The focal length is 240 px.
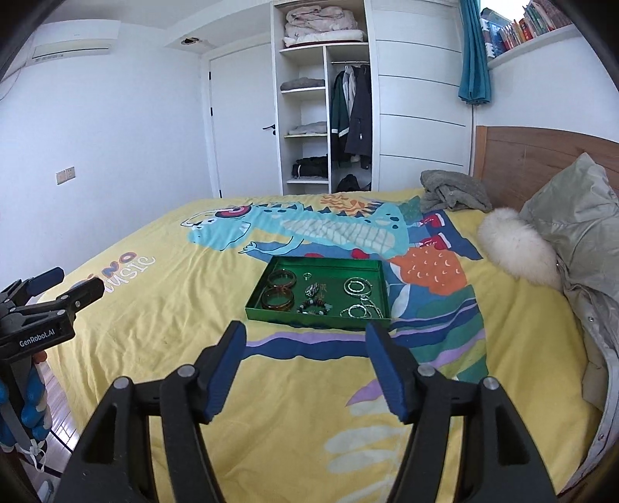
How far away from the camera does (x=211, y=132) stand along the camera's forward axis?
2294mm

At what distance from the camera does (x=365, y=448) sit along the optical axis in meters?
0.242

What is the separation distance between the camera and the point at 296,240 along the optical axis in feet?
2.649

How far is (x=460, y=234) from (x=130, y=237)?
1.440 m

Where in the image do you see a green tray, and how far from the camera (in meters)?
(313,314), 0.460 meters

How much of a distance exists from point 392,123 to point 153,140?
2.082 meters

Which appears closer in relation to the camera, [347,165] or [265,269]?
[265,269]

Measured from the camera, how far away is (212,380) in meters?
0.072

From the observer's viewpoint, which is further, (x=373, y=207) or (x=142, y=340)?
(x=373, y=207)

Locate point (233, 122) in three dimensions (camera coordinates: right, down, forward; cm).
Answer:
(-79.9, -151.1, 218.5)

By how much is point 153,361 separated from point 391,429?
453 mm

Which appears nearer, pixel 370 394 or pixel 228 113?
pixel 370 394

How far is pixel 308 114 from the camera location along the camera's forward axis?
1945 millimetres

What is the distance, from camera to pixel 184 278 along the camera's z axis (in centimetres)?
63.4

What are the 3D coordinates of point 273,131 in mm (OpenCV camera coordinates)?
(-335, -1304, 2136)

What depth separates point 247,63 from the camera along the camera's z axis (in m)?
1.795

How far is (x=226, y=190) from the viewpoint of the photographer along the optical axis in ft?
8.674

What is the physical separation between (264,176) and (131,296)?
2.117 m
